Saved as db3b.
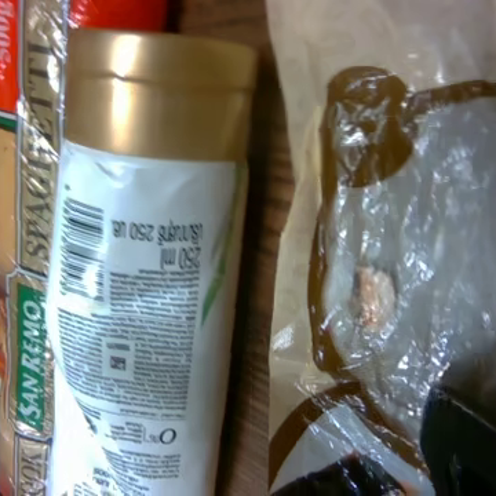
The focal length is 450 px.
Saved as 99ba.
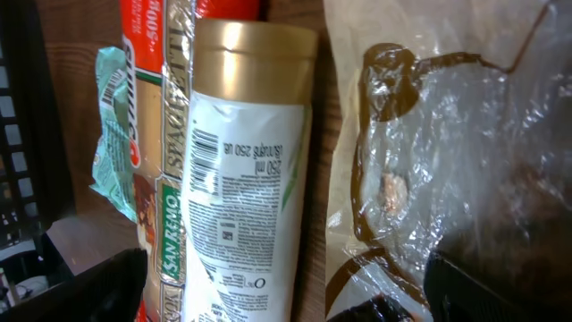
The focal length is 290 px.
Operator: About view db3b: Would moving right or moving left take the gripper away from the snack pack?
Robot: left
